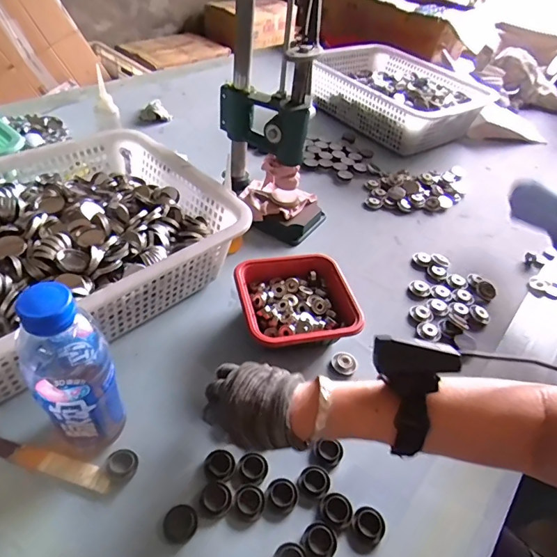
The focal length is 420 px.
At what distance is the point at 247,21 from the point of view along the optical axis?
60.8cm

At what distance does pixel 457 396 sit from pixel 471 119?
95.3cm

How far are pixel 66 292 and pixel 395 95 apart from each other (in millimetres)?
932

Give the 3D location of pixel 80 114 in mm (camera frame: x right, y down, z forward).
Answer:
(-478, -396, 1017)

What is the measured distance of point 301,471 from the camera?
0.457 metres

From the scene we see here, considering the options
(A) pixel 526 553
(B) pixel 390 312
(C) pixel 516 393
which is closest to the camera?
(C) pixel 516 393

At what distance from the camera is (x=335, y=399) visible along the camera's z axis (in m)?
0.373

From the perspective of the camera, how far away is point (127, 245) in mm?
517

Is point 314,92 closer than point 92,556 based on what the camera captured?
No

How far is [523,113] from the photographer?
1279 millimetres

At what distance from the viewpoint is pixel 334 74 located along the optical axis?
1054 millimetres

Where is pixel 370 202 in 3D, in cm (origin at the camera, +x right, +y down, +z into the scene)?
(18.8, -15.5, 85.9)

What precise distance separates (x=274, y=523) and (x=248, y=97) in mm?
602

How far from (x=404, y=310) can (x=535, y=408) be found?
0.309 meters

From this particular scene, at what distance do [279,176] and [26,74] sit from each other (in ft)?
5.313

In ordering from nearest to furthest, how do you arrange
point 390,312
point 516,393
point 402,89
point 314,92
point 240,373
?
point 516,393, point 240,373, point 390,312, point 402,89, point 314,92

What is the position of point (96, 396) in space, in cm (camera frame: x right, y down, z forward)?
(-16.5, 10.7, 38.3)

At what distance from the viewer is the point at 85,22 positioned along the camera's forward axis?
2172 millimetres

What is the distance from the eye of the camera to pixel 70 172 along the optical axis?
0.671m

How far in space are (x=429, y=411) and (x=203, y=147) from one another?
772 millimetres

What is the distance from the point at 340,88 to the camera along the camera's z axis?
3.518ft

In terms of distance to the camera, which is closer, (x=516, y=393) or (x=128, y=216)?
(x=516, y=393)

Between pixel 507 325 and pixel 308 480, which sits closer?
pixel 308 480
